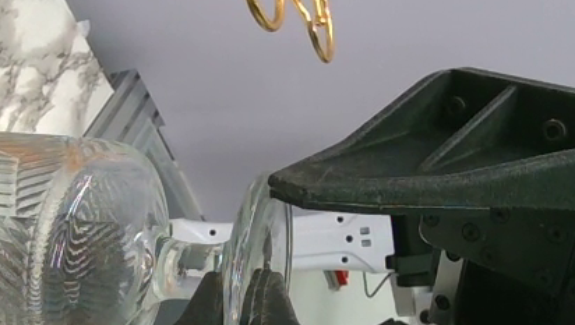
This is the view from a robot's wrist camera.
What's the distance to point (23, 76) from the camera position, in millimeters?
595 mm, roughly.
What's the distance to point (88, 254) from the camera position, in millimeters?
140 mm, roughly.
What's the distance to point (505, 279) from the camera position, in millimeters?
204 mm, roughly.
